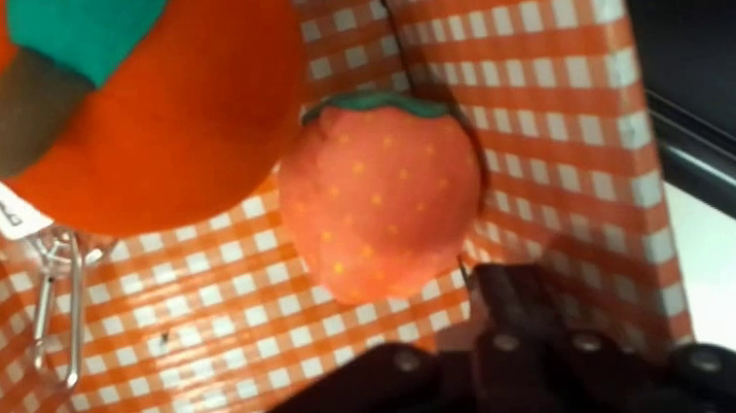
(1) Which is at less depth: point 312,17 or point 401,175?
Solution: point 401,175
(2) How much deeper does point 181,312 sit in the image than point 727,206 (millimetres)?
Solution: 43 millimeters
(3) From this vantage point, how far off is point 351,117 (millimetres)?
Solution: 169 millimeters
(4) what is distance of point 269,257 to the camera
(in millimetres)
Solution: 224 millimeters
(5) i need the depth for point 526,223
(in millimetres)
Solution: 168 millimeters
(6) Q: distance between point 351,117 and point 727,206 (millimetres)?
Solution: 102 millimeters
